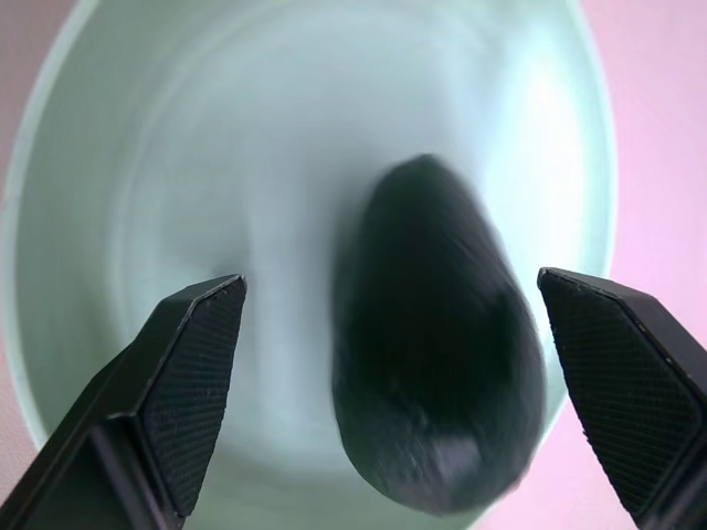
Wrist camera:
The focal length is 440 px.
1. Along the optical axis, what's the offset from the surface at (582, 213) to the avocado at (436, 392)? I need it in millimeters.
Roughly -91 millimetres
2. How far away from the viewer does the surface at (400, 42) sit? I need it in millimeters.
Roughly 128 millimetres
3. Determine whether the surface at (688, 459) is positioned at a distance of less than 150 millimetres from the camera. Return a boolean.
True
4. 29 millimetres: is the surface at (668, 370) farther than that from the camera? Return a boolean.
True
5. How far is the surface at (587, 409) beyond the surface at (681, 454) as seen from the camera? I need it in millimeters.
Roughly 23 millimetres
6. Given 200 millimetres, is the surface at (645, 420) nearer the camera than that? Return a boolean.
True
